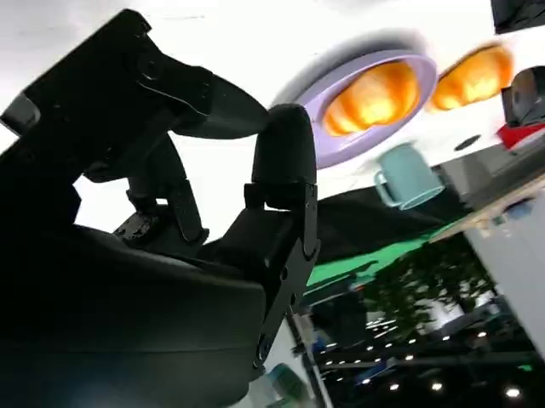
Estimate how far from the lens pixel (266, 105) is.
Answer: 32 cm.
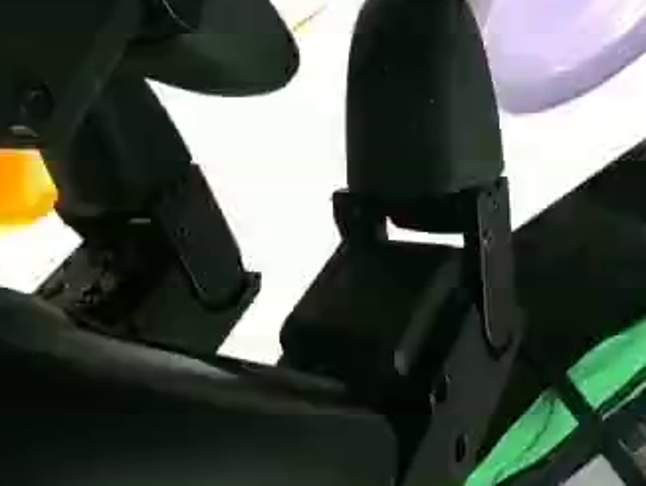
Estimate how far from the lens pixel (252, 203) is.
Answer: 37 cm.
